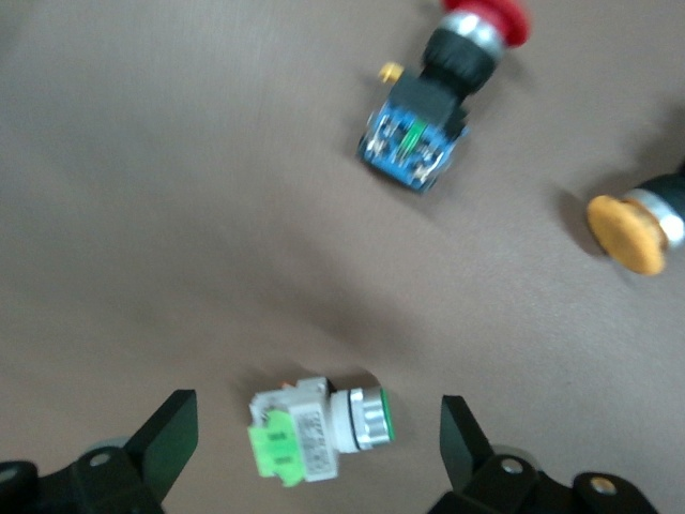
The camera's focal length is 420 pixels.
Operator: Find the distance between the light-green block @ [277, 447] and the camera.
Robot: 0.180 m
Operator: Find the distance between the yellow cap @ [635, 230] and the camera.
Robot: 0.160 m
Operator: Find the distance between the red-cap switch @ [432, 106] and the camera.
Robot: 0.159 m
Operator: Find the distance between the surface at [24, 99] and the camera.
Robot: 0.197 m
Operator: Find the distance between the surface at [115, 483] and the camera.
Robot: 0.092 m
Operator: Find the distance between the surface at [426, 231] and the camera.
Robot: 0.194 m
